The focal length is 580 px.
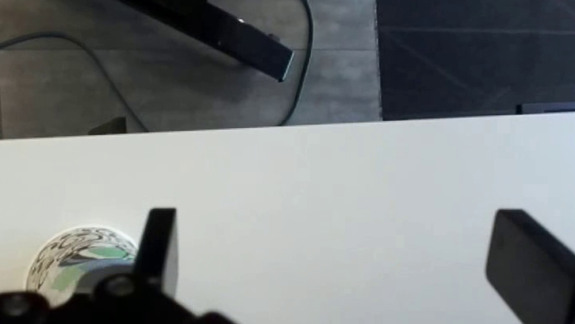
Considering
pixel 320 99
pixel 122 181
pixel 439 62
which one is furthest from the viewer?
pixel 439 62

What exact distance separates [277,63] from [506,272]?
3.796 ft

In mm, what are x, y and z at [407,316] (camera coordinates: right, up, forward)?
(102, -134, 516)

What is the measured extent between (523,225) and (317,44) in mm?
1358

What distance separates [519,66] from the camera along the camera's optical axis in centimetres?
175.3

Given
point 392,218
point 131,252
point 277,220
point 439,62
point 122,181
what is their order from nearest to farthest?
1. point 131,252
2. point 122,181
3. point 277,220
4. point 392,218
5. point 439,62

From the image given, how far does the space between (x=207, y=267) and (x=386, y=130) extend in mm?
194

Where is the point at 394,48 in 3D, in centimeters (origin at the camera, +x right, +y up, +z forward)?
(27.8, 30.0, 157.7)

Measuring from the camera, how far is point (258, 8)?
1411 millimetres

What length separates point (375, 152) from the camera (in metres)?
0.506

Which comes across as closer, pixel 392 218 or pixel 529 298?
pixel 529 298

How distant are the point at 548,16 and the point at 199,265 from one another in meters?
1.673

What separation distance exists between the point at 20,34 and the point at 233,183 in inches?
36.12

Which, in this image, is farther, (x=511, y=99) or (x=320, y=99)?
(x=511, y=99)

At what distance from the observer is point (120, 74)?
1245mm

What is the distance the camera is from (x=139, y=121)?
4.137 ft

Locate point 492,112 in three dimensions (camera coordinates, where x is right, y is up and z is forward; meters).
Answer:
(0.567, 0.138, 1.706)

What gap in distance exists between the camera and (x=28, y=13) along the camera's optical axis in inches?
45.96

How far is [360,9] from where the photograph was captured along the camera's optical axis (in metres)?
1.532

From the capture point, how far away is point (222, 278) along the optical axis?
447 millimetres

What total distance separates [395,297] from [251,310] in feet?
0.433

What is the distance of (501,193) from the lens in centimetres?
56.1

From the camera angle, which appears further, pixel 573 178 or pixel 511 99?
pixel 511 99
